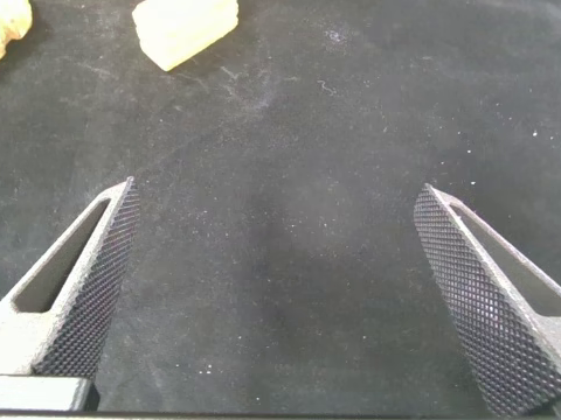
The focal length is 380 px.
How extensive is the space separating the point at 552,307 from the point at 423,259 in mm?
112

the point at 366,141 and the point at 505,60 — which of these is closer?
the point at 366,141

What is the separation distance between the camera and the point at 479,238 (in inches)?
4.15

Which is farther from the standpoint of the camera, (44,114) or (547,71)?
(547,71)

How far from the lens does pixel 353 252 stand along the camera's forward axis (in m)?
0.199

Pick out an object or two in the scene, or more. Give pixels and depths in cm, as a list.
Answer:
- yellow carton [184,27]: 22.1 cm

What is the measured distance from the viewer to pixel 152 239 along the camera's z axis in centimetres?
19.4

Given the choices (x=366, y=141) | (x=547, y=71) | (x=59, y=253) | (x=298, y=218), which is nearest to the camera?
(x=59, y=253)

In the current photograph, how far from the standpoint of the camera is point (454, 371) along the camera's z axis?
0.181 metres

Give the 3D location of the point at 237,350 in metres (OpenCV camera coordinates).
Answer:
(-0.020, 0.067, 0.177)

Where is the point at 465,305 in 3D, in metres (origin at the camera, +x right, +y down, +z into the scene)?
(0.048, 0.025, 0.103)

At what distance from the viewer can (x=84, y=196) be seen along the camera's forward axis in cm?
20.0

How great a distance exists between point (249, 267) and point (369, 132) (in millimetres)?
106

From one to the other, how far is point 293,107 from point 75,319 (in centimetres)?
18.1

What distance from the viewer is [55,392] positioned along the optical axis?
6.3 cm

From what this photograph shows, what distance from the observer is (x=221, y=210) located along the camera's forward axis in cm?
20.3

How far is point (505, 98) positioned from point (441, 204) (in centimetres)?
16.4

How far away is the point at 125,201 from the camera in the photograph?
0.374ft
